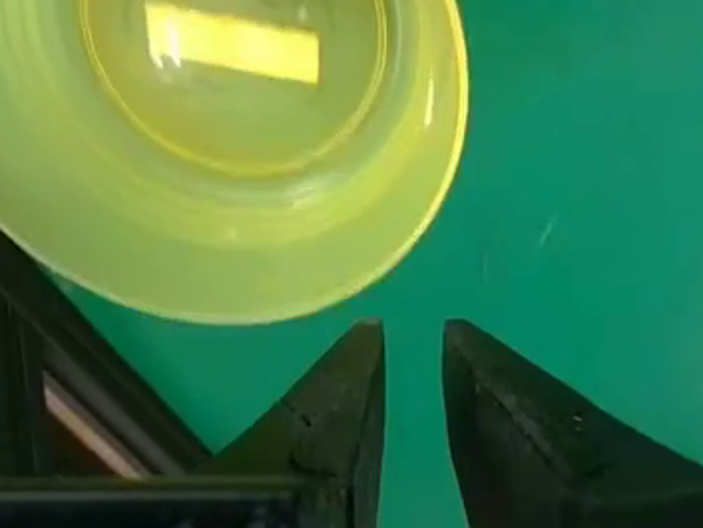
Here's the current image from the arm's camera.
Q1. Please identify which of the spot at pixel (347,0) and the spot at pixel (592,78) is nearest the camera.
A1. The spot at pixel (347,0)

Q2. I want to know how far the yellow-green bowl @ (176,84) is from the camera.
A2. 16.9 centimeters

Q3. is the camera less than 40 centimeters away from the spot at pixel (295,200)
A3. Yes

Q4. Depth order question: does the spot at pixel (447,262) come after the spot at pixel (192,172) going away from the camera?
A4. Yes

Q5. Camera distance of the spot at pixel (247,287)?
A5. 17.5 centimeters

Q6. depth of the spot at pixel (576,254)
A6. 21.5 centimeters

